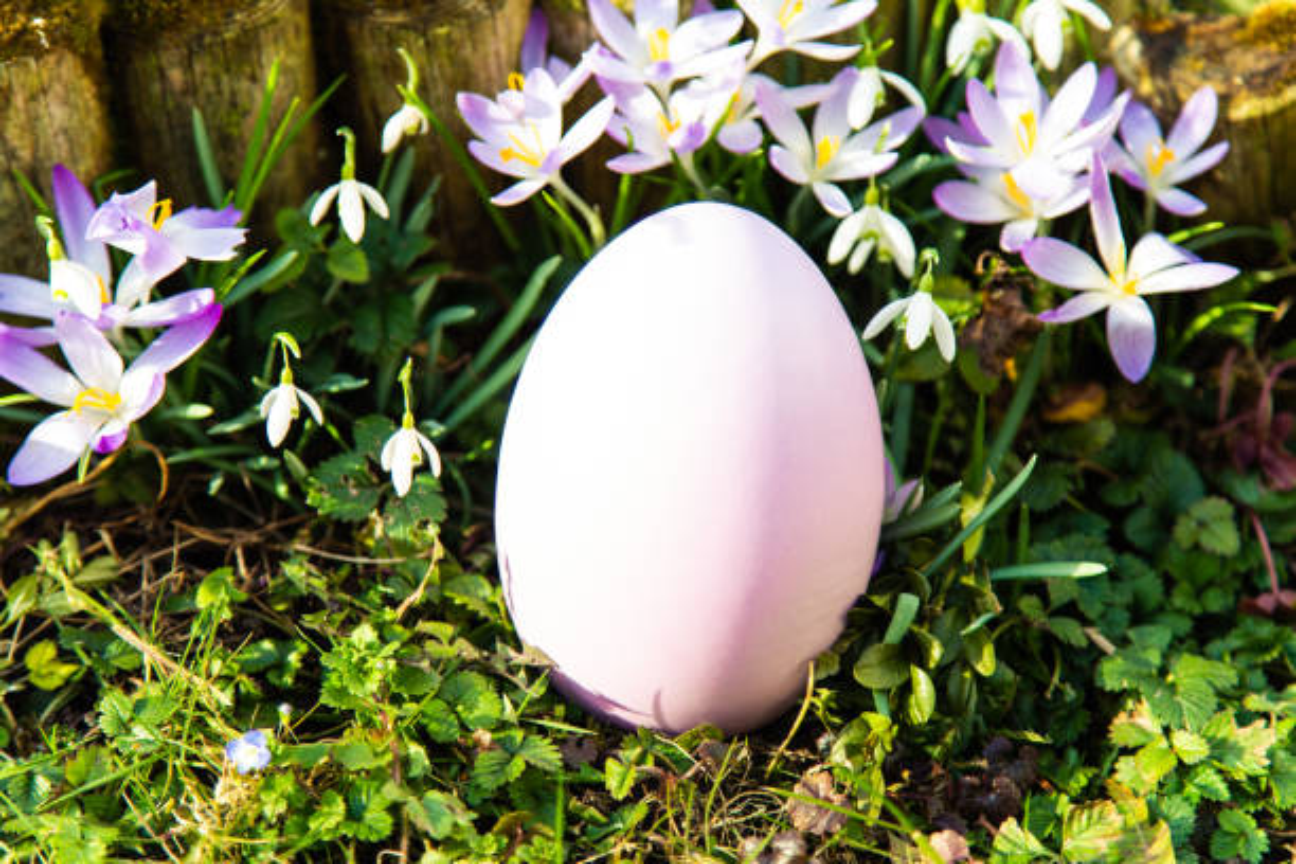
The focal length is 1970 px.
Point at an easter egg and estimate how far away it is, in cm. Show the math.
Pixel: (691, 475)
Opposite edges: (666, 729), (716, 204)
Size in pixels = √((716 - 666)² + (729 - 204)²) = 527 px
True size ≈ 13.5 cm
Distance from the camera = focal length × true size / size in pixels = 1970 × 13.5 / 527 = 50.5 cm
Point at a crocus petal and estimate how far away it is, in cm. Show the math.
Pixel: (79, 221)
Opposite edges: (58, 166), (104, 282)
Size in pixels = √((104 - 58)² + (282 - 166)²) = 125 px
True size ≈ 3.5 cm
Distance from the camera = focal length × true size / size in pixels = 1970 × 3.5 / 125 = 55.2 cm
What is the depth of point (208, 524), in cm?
60.3
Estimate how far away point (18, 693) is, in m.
0.561
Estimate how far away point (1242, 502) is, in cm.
62.2
